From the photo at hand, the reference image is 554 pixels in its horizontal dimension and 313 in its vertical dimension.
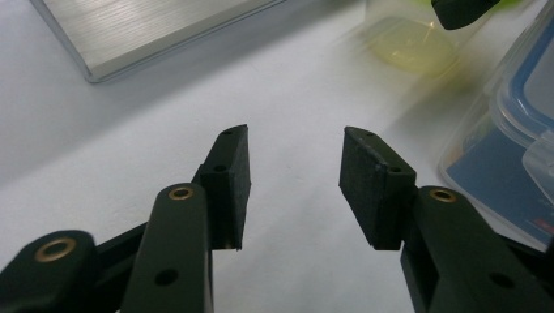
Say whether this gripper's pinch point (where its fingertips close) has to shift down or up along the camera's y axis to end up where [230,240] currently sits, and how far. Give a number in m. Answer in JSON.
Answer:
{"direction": "down", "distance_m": 0.024}

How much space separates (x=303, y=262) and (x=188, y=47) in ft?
0.597

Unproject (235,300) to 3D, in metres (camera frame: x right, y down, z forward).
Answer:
(-0.019, 0.067, 0.131)

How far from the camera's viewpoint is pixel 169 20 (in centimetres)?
21.9

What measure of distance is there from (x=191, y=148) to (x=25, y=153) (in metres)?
0.098

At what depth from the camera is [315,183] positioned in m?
0.165

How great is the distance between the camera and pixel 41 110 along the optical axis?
0.186 metres

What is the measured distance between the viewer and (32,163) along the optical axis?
0.542 ft

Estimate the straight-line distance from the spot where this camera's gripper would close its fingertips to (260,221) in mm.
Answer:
55

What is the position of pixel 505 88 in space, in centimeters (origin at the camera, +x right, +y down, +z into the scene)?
(9.5, -2.9, 11.7)

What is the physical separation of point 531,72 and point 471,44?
147 millimetres

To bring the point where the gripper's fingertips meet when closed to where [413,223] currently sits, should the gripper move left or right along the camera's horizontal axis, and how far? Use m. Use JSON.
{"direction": "right", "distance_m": 0.026}

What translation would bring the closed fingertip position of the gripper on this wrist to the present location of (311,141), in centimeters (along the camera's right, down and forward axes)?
(1.2, -1.2, 6.9)

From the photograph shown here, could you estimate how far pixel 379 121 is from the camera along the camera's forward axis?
7.54 inches

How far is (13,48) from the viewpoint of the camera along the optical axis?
0.703 ft

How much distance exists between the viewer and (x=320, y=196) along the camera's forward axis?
16.1cm

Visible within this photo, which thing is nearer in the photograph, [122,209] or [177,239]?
[177,239]

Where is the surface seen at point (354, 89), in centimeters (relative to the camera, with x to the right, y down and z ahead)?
(5.7, -4.9, 20.7)

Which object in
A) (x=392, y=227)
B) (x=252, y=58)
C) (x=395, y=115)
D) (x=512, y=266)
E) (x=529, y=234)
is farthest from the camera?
(x=252, y=58)

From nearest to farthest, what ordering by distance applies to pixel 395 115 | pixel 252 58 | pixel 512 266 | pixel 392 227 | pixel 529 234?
pixel 512 266 → pixel 392 227 → pixel 529 234 → pixel 395 115 → pixel 252 58

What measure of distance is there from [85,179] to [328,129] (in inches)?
5.86

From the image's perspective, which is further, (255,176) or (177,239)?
(255,176)

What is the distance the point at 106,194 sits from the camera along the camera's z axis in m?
0.157

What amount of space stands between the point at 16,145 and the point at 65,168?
0.127 feet

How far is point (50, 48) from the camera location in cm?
21.6

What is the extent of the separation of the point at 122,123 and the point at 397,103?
7.38 inches

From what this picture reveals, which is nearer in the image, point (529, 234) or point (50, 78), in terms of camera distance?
point (529, 234)
